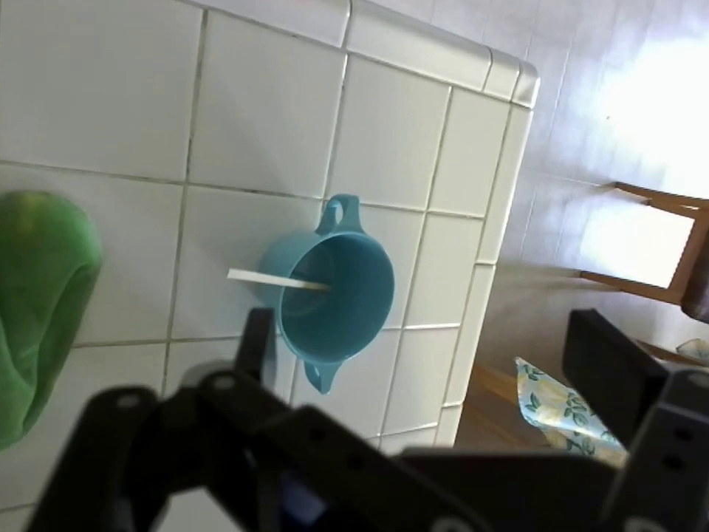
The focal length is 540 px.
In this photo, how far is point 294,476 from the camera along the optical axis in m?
0.086

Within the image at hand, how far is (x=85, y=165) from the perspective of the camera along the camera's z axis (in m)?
0.316

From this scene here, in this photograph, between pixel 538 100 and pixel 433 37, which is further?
pixel 538 100

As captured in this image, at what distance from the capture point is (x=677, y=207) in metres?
2.372

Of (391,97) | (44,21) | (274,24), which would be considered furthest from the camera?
(391,97)

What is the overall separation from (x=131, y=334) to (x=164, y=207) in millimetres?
90

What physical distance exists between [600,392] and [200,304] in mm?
296

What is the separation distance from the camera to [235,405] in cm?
10.6

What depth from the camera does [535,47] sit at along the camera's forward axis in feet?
6.283

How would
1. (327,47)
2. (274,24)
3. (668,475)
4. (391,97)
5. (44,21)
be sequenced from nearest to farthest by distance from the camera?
(668,475) < (44,21) < (274,24) < (327,47) < (391,97)

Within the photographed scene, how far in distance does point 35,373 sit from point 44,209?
0.099 meters

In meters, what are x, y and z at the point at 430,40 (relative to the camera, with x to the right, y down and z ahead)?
(0.060, -0.182, 0.441)

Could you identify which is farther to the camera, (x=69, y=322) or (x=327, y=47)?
(x=327, y=47)

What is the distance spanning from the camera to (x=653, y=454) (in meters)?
0.089

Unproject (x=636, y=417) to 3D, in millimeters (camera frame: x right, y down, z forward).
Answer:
(65, 35, 130)

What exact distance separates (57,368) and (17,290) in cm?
6.0

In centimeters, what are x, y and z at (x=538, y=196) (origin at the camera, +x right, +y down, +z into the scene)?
(69.9, -26.5, 212.6)

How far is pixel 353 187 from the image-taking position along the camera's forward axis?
43.6 centimetres

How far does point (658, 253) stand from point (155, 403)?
10.191ft

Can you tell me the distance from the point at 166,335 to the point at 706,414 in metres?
0.336

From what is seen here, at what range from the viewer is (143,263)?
0.351m

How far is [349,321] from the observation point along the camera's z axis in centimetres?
41.5
